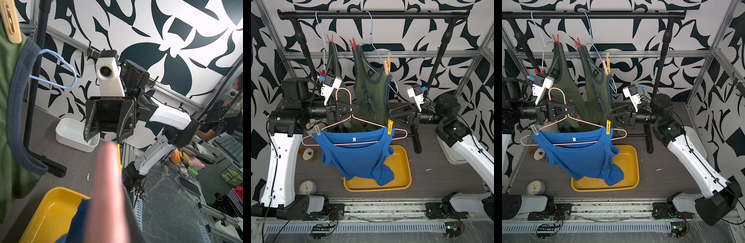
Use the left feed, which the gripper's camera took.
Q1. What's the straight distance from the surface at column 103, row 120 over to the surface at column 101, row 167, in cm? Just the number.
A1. 20.1

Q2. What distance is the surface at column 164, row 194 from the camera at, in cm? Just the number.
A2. 80.2

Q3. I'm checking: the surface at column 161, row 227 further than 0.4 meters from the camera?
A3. yep

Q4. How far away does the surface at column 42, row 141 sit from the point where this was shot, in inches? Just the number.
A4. 27.1

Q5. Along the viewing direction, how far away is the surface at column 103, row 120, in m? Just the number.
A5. 0.284

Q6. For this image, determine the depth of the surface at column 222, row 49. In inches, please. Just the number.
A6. 26.7

